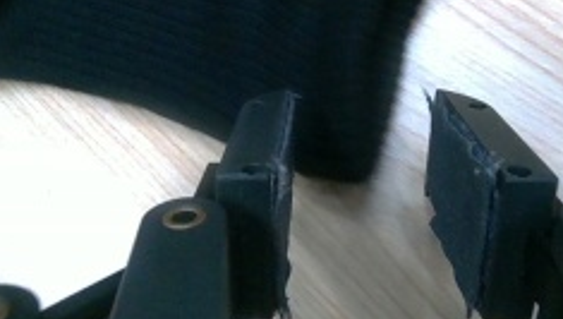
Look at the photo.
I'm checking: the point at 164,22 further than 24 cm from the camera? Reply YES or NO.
NO
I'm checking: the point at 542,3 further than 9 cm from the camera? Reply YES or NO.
YES
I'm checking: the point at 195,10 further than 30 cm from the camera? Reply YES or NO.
NO
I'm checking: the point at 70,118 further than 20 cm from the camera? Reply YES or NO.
NO
